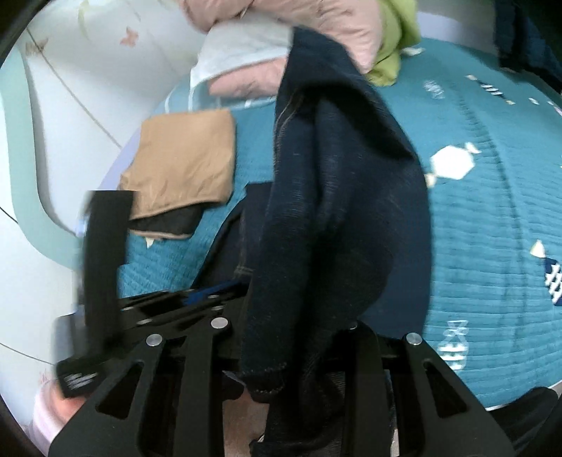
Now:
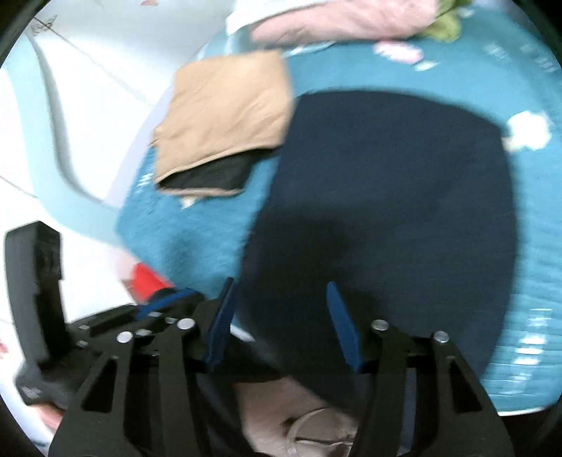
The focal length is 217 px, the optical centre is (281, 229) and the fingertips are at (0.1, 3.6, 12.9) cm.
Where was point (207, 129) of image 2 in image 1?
[164, 182]
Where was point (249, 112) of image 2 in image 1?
[198, 169]
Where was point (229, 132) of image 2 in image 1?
[182, 186]
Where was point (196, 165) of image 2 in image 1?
[155, 213]
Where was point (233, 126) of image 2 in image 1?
[185, 181]
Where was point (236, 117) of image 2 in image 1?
[188, 173]
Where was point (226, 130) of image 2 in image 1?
[180, 184]
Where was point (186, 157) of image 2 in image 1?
[148, 205]
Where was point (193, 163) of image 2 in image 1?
[153, 211]
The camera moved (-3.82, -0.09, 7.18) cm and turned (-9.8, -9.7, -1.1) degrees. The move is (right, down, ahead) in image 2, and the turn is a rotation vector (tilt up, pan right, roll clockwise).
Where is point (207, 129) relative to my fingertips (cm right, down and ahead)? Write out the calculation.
In image 1: (164, 182)
Lens distortion: too large to triangulate
Depth ≈ 27.4 cm
Right of the camera ≈ -10.6 cm
Down from the camera ≈ -14.3 cm
From the fingertips = (right, down, depth) - fingertips = (-10.6, -14.3, 27.4) - (0.1, 3.6, 12.9) = (-10.7, -17.9, 14.5) cm
Between the fingers? no
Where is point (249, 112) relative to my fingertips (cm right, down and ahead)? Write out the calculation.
In image 1: (198, 169)
Lens distortion: too large to triangulate
Depth ≈ 26.9 cm
Right of the camera ≈ -4.4 cm
Down from the camera ≈ -16.4 cm
From the fingertips = (right, down, depth) - fingertips = (-4.4, -16.4, 26.9) - (0.1, 3.6, 12.9) = (-4.5, -20.0, 14.0) cm
Between the fingers? no
